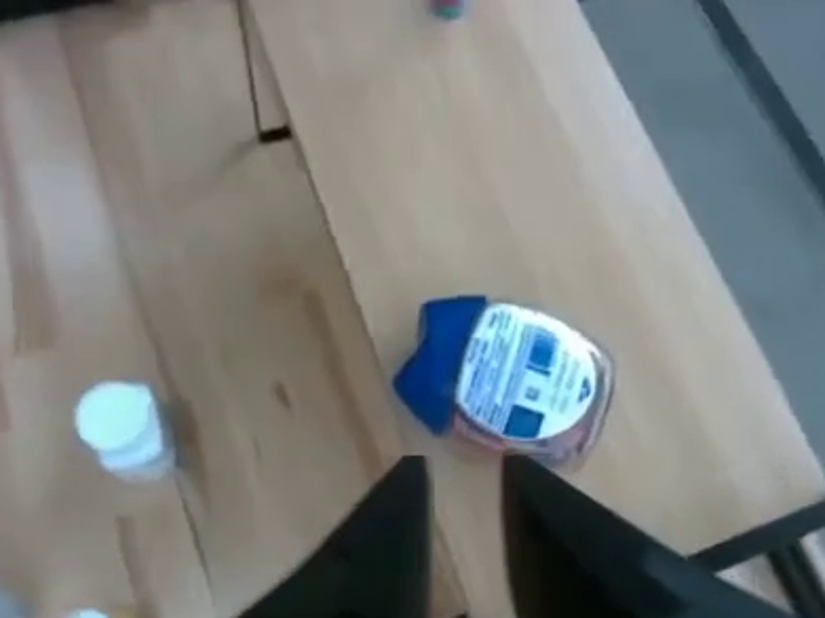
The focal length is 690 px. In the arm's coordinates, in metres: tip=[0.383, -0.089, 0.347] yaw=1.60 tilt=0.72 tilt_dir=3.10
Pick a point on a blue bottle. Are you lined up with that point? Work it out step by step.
Blue bottle: at (507, 380)
Spot straight below the gripper: (394, 601)
Gap right in the picture ~ 0.043 m
Gap up in the picture ~ 0.088 m
Picture right, in the arm's axes = (cos(yaw), sin(yaw)) = (cos(1.60), sin(1.60)) = (-0.029, 1.000)
Picture up, in the arm's axes = (-sin(yaw), cos(yaw)) = (-1.000, -0.029)
Move = gap right * picture right + gap up * picture up = 0.043 * (-0.029, 1.000) + 0.088 * (-1.000, -0.029) = (-0.089, 0.040) m
Target = tip + move = (0.383, -0.089) + (-0.089, 0.040) = (0.294, -0.049) m
Distance to move = sqrt((-0.089)**2 + 0.040**2) = 0.098 m
Lined up (within 0.02 m)? 0.098 >= 0.02, so no
